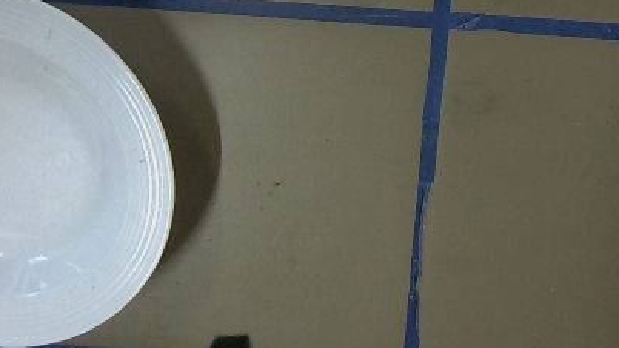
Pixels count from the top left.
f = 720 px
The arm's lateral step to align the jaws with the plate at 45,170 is 9.6 in left.
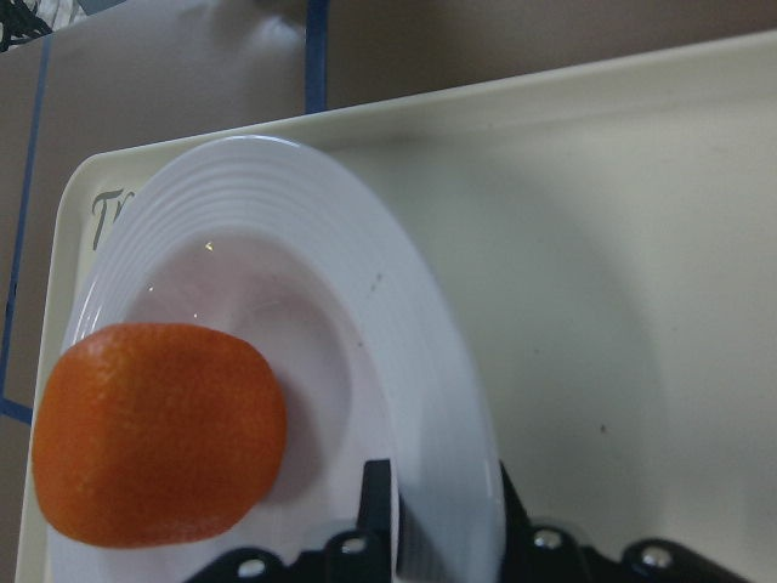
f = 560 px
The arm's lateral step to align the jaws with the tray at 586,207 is 1.8 in right.
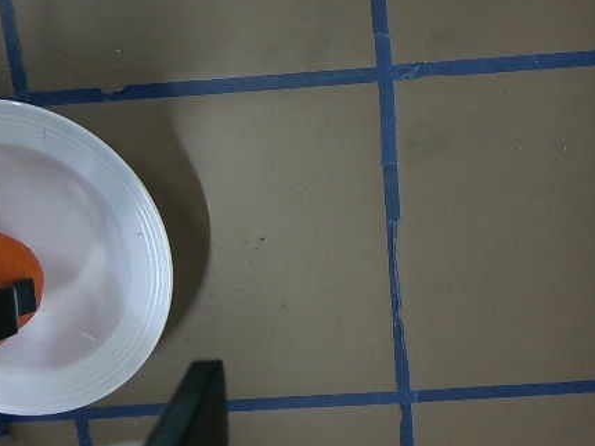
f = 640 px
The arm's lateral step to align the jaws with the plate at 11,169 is 10.0 in left.
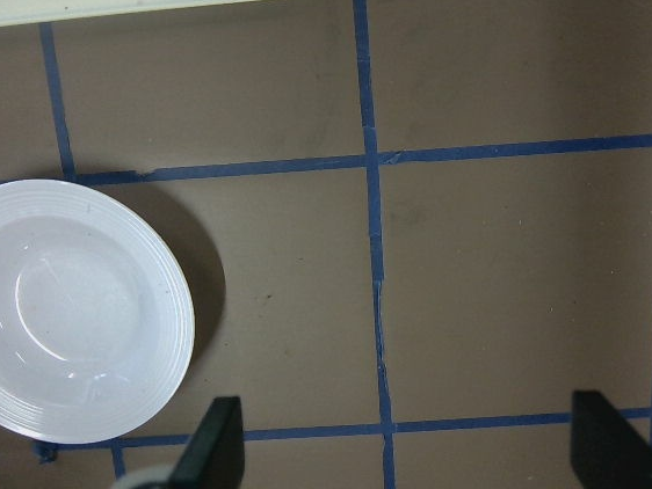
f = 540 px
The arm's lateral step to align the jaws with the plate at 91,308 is 9.6 in left.
